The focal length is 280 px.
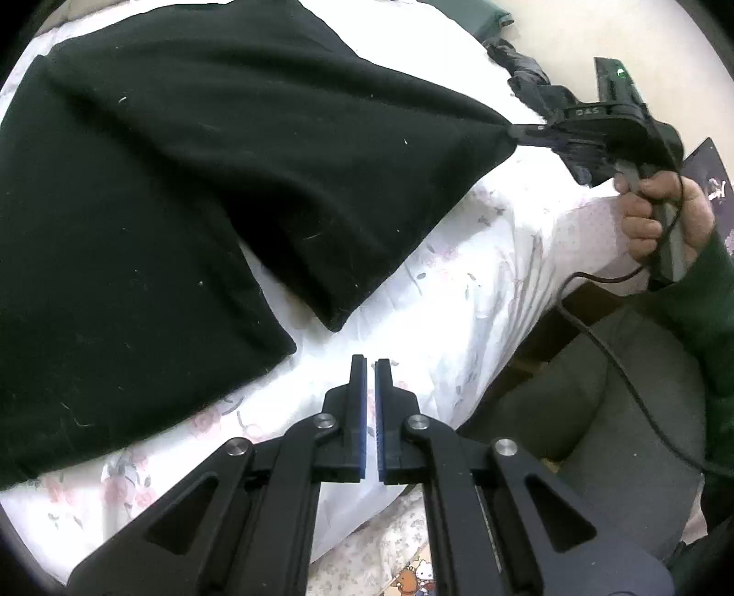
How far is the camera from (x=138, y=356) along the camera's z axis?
107 millimetres

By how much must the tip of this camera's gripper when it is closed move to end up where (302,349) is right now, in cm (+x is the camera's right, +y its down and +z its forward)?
(-3.9, -0.4, 3.4)

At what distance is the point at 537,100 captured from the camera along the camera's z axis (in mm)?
561

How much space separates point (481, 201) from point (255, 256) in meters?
0.244

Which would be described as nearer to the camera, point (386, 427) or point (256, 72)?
point (386, 427)

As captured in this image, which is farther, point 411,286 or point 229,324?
point 411,286

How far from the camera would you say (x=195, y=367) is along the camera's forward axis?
0.406ft

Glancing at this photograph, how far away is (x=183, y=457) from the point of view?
0.371ft

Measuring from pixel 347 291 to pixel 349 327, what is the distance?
0.094ft

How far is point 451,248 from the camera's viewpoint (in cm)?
24.1

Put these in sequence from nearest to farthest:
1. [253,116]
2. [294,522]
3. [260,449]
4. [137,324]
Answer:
1. [294,522]
2. [260,449]
3. [137,324]
4. [253,116]

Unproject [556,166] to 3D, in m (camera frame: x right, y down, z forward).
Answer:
(0.382, -0.267, 0.432)

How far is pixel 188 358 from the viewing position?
0.123m

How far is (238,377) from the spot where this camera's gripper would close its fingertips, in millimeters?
71

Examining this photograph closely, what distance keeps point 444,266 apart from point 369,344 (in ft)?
0.319

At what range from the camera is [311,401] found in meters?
0.156

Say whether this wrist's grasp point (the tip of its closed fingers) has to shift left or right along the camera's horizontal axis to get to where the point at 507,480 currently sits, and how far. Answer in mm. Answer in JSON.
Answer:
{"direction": "right", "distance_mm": 33}

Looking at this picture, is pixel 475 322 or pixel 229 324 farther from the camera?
pixel 475 322

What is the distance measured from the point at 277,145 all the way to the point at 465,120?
0.535 ft

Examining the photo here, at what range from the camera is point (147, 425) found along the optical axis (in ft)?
0.339

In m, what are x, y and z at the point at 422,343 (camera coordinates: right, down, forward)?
(0.039, 0.032, 0.198)

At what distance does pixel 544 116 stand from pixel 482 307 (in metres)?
0.762

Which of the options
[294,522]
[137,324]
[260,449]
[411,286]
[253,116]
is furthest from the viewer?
[411,286]

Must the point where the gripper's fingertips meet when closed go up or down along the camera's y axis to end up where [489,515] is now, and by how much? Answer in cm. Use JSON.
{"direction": "down", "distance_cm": 2.1}

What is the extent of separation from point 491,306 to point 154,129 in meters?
0.288

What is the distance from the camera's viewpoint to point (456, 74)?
43.0 centimetres

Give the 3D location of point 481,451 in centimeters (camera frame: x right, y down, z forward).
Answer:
(3.2, 4.3, 6.6)
